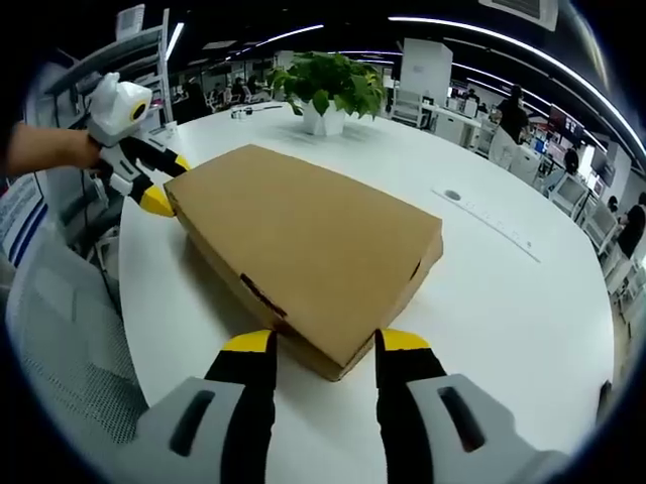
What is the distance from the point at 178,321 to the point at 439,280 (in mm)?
312

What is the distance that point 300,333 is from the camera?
0.098 m

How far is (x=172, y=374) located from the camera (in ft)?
0.444

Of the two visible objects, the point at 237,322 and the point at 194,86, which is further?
the point at 194,86

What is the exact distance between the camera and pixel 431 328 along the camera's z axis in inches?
7.41

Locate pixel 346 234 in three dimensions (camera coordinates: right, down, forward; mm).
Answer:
(16, -3, 150)

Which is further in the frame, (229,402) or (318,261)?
(318,261)

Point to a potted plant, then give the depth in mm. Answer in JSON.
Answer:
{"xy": [328, 86], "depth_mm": 488}

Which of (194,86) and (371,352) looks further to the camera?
(194,86)

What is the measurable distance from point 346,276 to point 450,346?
155 mm

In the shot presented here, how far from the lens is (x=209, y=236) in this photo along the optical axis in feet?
0.481

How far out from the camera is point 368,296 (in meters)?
0.113

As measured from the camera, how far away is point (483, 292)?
218 millimetres

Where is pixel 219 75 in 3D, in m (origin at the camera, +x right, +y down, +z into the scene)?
(-2.882, -4.506, 4.043)

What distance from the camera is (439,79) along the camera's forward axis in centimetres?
354.8

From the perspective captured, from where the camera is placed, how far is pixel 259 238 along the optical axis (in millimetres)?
146

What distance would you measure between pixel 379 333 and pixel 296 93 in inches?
25.63

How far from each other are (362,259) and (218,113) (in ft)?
5.372

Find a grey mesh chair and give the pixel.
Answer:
(61, 343)
